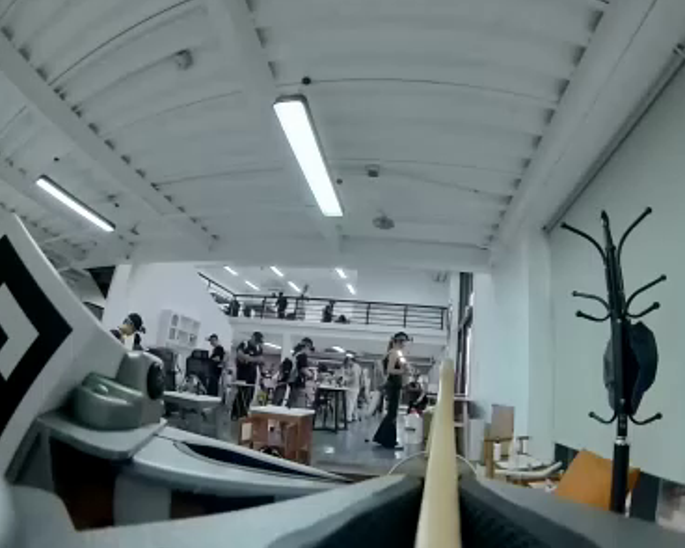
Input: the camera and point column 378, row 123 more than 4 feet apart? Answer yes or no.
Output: Yes
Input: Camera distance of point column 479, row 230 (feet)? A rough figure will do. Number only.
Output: 10
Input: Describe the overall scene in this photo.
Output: A wide-angle view shows a large indoor workspace with a white ceiling and long bright light fixtures. Several people stand around tables in the background, below an upper level with a dark railing. A black coat stand is on the right, and grey and black equipment fills the foreground.
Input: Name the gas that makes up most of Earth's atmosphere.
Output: Nitrogen makes up most of Earth's atmosphere.
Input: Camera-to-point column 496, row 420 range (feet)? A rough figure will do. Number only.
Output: 8
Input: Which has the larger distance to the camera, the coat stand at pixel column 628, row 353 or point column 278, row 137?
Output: point column 278, row 137
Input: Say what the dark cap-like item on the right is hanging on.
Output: It is hanging on the black coat stand.
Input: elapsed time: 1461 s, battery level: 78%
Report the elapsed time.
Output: The elapsed time is 1461 s.
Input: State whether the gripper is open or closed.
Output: Unclear from this view
